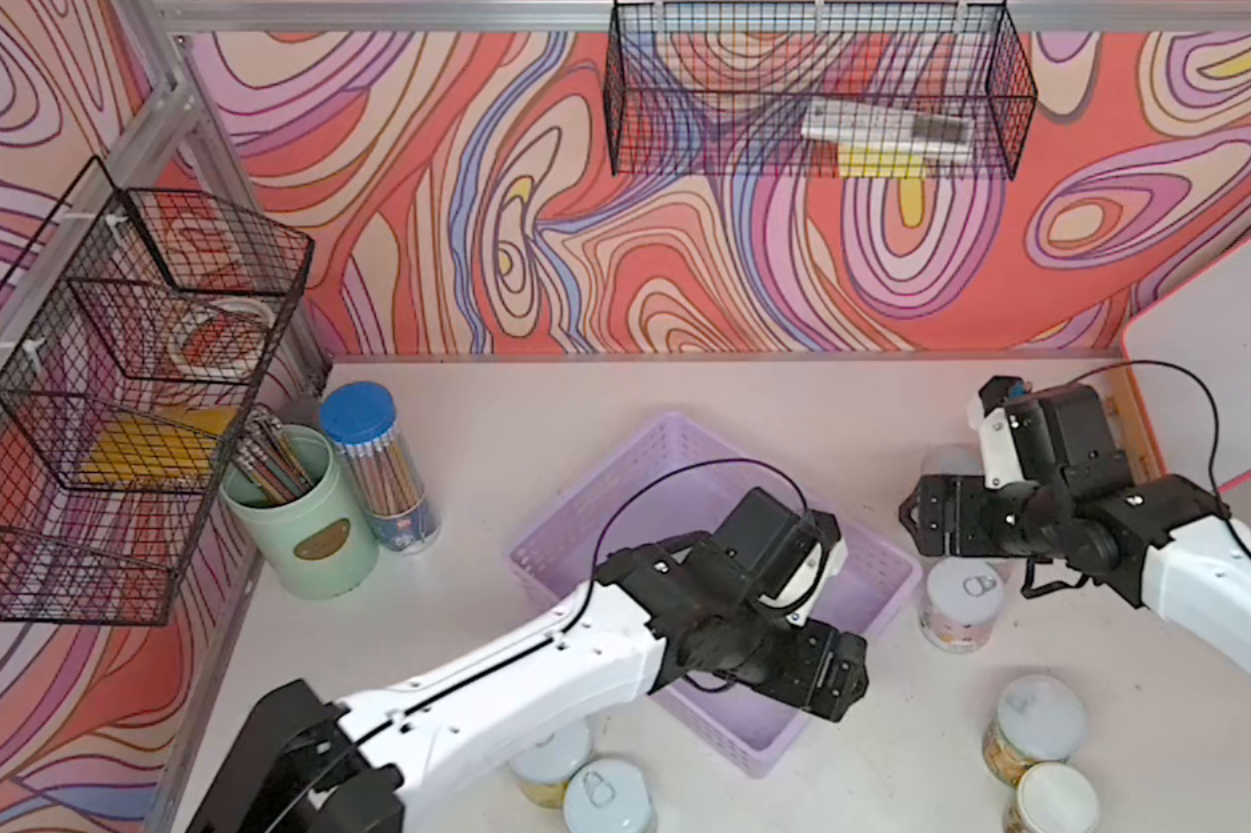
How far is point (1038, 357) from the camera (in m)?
1.262
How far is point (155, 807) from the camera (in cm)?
92.9
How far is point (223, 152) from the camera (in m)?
1.008
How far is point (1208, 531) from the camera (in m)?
0.592
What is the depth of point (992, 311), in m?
1.219
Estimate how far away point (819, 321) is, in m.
1.233
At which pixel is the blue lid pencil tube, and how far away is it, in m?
(362, 420), 0.906 m
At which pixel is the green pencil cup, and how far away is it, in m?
(288, 492), 0.939 m
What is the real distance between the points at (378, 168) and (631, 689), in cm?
73.7
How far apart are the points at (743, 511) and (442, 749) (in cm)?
26.0
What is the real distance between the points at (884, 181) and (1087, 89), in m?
0.224
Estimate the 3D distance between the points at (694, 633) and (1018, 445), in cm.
28.4
